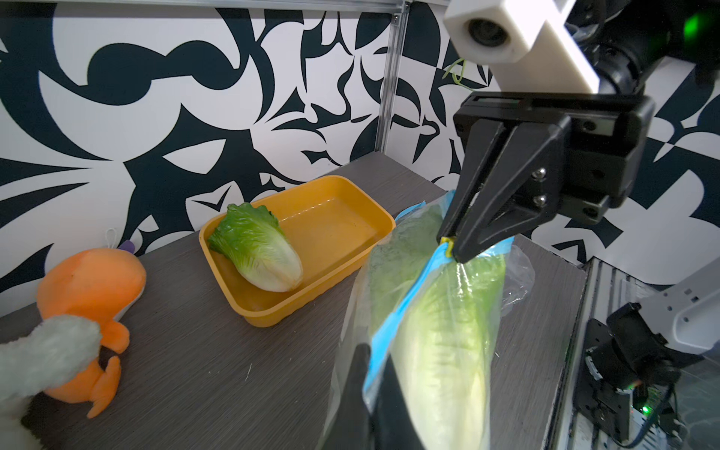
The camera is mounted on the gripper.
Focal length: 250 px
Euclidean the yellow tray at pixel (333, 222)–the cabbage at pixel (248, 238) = 0.225 meters
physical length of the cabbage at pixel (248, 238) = 0.170 meters
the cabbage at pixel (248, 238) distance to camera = 0.436 meters
